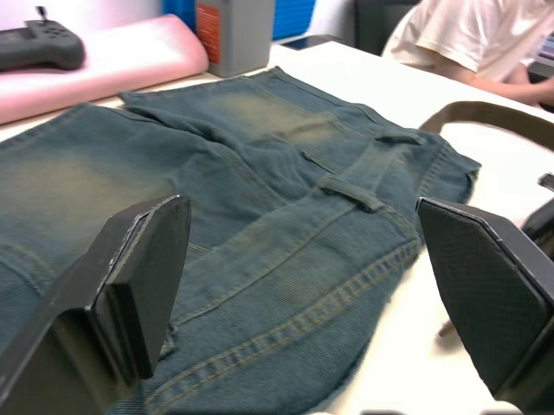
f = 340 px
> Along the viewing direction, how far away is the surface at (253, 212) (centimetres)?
28.8 cm.
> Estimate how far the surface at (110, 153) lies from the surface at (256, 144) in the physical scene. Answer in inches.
5.8 in.
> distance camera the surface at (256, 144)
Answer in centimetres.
37.0 cm.
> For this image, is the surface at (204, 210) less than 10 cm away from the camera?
No.
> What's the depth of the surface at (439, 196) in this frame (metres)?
0.327 m.
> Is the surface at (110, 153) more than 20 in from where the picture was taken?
No.
